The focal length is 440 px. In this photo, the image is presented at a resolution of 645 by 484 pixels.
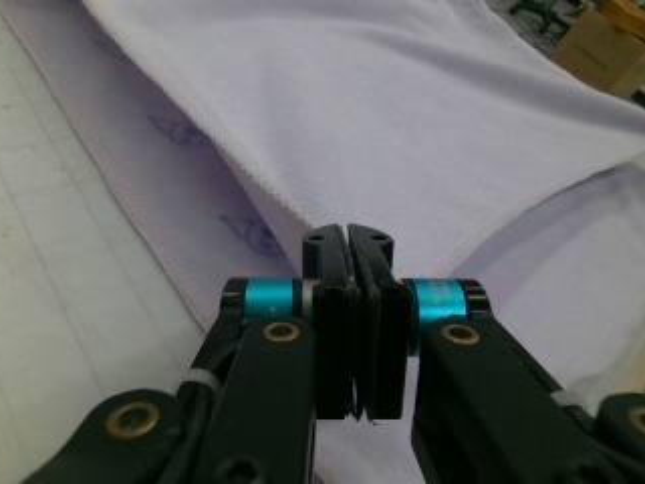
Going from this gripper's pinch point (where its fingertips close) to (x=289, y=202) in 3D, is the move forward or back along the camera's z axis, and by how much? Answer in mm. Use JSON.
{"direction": "forward", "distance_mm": 27}

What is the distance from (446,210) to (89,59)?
0.181m

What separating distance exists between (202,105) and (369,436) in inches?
5.71

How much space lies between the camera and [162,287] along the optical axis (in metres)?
0.138

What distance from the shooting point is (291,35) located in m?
0.255

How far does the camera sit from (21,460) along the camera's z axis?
0.317 ft

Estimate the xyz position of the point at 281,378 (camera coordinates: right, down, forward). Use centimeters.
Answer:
(-0.6, 1.9, 6.1)

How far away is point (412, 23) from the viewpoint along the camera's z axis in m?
0.325

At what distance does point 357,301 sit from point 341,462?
2.54 inches

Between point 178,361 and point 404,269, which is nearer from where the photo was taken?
point 178,361

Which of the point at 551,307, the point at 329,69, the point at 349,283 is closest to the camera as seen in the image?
the point at 349,283

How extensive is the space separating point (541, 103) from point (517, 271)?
0.168m

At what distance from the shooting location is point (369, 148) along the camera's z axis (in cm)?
21.5

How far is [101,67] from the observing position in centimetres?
19.9

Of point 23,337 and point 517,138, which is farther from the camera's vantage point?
point 517,138

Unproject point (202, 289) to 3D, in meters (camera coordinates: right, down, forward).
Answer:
(-0.040, 0.016, 0.143)

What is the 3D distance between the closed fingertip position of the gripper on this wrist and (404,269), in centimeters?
6.5

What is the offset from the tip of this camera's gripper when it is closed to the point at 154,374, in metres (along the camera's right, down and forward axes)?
(-0.051, 0.030, 0.006)

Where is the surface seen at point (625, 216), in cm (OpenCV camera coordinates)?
(19.2, -1.6, 28.6)

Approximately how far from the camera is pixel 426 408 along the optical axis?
7.5 cm

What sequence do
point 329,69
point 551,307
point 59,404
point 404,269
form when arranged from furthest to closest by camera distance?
point 329,69 > point 551,307 > point 404,269 > point 59,404

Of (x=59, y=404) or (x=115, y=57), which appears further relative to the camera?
(x=115, y=57)

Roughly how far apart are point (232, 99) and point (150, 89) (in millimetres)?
40

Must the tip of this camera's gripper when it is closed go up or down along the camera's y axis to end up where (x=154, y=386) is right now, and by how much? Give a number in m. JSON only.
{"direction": "down", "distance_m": 0.032}

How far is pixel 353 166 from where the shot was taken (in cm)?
20.1

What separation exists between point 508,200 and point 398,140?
64mm

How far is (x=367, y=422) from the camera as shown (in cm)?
12.0
